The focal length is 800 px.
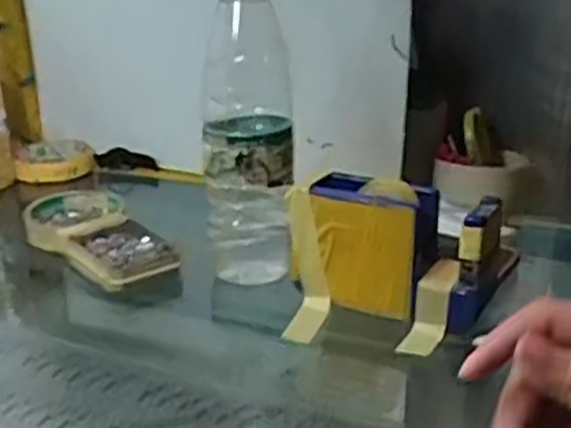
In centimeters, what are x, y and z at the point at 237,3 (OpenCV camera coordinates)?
(-3.3, -14.3, 55.0)

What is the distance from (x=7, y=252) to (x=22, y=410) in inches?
17.34

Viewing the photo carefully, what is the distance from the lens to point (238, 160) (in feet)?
1.827

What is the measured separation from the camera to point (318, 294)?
576 mm

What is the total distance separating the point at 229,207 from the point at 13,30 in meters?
0.440

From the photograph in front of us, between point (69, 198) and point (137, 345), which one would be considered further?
point (137, 345)

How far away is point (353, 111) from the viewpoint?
0.909 meters

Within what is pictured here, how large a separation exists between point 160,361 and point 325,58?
0.388 m

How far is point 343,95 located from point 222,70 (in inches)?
13.29

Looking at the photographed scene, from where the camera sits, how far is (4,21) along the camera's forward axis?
2.849ft

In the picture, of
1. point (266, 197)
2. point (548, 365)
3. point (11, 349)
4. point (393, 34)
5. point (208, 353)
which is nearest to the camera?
point (548, 365)

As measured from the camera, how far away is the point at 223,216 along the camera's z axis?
0.584 meters

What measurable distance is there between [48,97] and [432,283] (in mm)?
640

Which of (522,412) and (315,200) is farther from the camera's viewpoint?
(315,200)

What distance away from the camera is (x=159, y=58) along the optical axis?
0.841m

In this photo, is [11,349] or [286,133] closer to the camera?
[11,349]

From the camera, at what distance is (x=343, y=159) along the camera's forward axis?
101.7 centimetres

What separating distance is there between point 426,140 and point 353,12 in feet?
0.595

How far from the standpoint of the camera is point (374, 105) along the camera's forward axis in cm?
86.6

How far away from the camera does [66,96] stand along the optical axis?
3.200ft

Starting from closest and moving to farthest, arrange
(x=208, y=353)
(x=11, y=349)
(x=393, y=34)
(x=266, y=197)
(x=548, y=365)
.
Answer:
(x=548, y=365), (x=11, y=349), (x=266, y=197), (x=393, y=34), (x=208, y=353)

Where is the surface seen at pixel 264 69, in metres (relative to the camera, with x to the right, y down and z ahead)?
(-0.015, -0.102, 0.572)

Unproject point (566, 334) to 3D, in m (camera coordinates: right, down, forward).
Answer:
(0.117, 0.051, 0.342)
